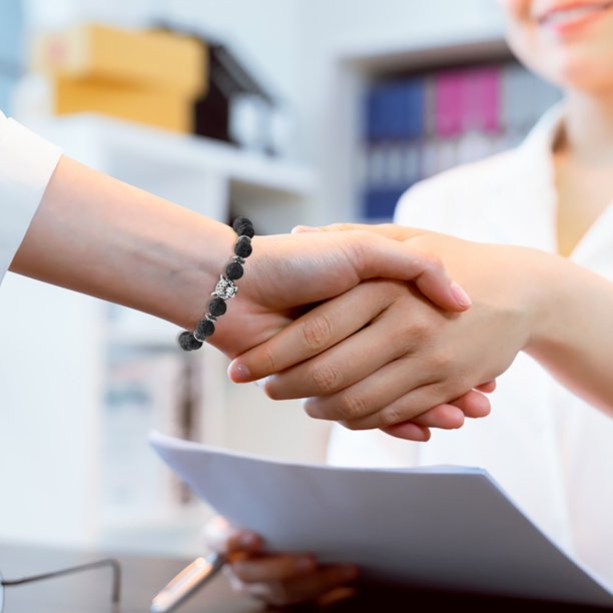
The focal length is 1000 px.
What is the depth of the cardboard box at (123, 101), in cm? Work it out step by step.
Edges: (53, 93), (194, 113)
True size ~ 31.1 cm
Size in the image = sqrt((194 - 53)**2 + (113 - 93)**2) = 142 px
Distance from the camera = focal length * true size / size in the image = 1000 * 31.1 / 142 = 219.0 cm
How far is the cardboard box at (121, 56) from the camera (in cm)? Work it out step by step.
Edges: (37, 44), (207, 68)
True size ~ 36.9 cm
Size in the image = sqrt((207 - 37)**2 + (68 - 44)**2) = 172 px
Distance from the camera = focal length * true size / size in the image = 1000 * 36.9 / 172 = 214.5 cm
